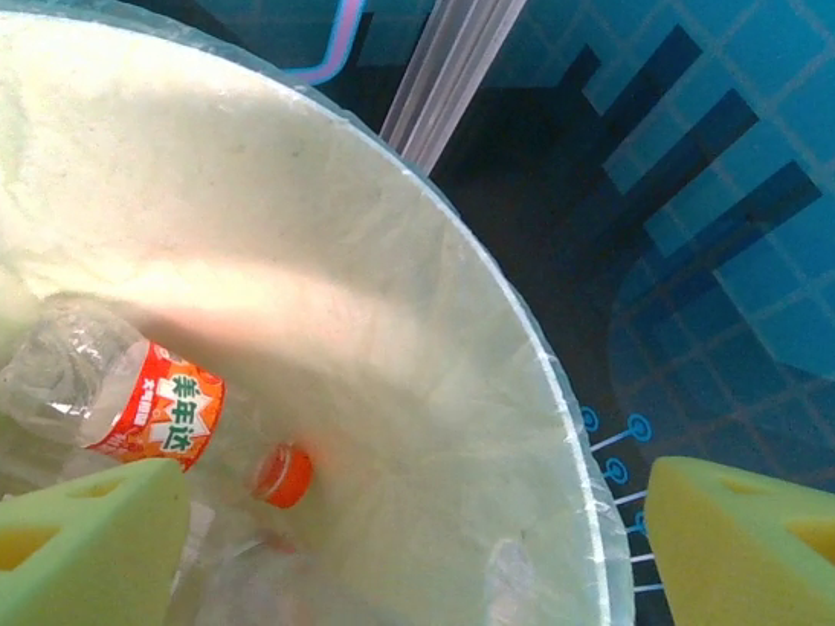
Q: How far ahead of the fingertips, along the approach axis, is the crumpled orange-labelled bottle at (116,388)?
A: approx. 5.4 in
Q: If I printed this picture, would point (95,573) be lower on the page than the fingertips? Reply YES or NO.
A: YES
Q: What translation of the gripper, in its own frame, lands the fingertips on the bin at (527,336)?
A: right by 1.3 in / down by 0.8 in / forward by 2.9 in
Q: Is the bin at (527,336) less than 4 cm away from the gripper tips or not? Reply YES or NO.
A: NO
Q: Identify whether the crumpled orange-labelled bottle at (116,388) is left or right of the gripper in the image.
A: left
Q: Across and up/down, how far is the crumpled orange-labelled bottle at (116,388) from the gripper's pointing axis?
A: left by 5.0 in / down by 3.5 in
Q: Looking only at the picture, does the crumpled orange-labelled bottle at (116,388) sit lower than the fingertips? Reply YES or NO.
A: NO
